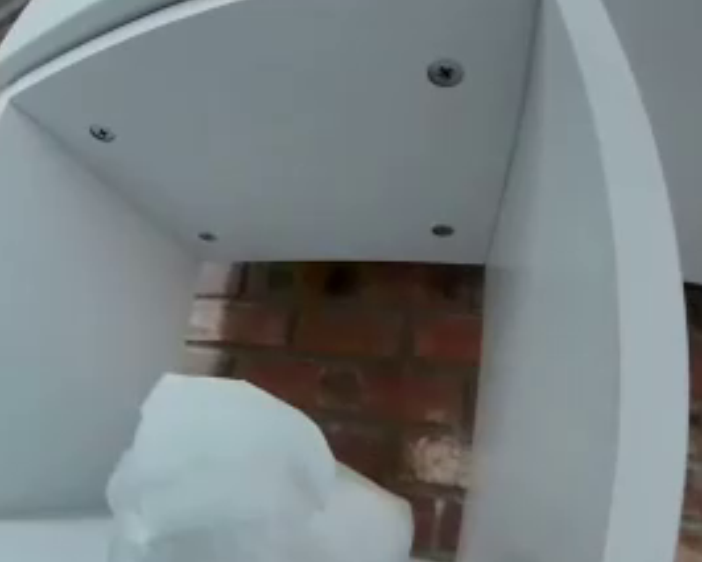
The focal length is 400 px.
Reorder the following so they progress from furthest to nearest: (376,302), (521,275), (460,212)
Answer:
1. (376,302)
2. (460,212)
3. (521,275)

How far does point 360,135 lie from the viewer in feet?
0.703

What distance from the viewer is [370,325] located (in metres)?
0.405

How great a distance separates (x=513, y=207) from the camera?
202 millimetres

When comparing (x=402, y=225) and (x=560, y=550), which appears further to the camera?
(x=402, y=225)

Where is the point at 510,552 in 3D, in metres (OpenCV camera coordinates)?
(0.058, 0.087, 0.111)

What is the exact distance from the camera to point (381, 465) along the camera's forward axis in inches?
13.63

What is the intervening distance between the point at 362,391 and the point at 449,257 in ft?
0.504

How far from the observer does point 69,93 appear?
7.22 inches

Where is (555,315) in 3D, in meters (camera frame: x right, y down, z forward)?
(0.061, 0.008, 0.116)

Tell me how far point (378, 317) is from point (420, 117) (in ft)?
0.784

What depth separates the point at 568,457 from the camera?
8.6 cm

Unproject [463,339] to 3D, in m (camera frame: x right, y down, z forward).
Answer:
(0.109, 0.053, 0.386)

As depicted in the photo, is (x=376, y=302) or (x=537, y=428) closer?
(x=537, y=428)

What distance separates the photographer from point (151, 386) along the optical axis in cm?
29.3

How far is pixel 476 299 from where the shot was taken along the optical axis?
15.72 inches

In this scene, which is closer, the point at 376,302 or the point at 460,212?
the point at 460,212

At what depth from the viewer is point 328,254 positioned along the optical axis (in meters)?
0.338

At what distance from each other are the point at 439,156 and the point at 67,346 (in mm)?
247

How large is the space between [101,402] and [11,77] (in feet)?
0.714

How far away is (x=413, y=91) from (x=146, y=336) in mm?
253

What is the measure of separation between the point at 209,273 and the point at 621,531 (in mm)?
474

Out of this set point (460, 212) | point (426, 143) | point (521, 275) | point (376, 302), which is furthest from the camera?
point (376, 302)
